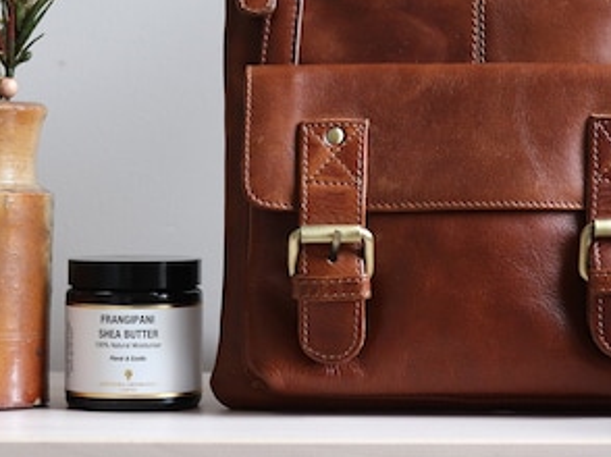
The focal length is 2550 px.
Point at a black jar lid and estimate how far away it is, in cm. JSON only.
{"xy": [134, 273], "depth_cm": 114.9}
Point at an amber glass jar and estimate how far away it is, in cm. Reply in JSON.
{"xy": [134, 335], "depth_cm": 114.7}
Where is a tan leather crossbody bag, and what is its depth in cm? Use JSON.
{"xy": [514, 123], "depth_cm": 113.9}
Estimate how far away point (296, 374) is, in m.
1.140
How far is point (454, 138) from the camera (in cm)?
114.0
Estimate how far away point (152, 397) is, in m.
1.147
